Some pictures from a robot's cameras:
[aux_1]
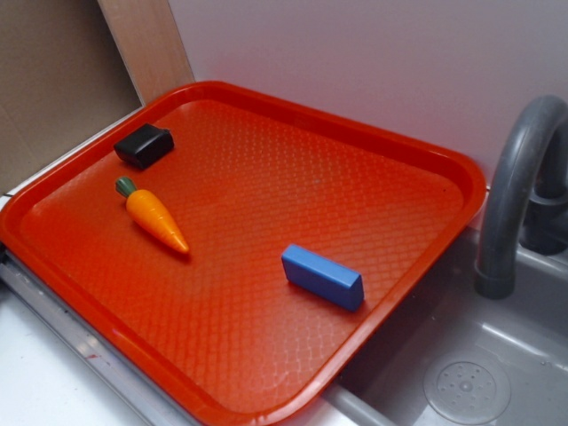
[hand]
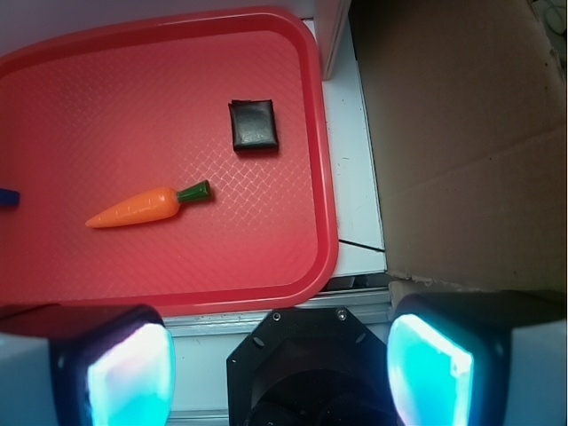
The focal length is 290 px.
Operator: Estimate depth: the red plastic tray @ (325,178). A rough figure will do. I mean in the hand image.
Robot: 0.28 meters
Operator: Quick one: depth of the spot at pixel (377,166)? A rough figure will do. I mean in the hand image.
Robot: 0.28 meters
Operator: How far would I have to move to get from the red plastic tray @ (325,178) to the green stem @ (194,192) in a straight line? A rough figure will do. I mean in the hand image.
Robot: 0.12 meters
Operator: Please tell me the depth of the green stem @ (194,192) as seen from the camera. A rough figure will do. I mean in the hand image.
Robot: 0.28 meters
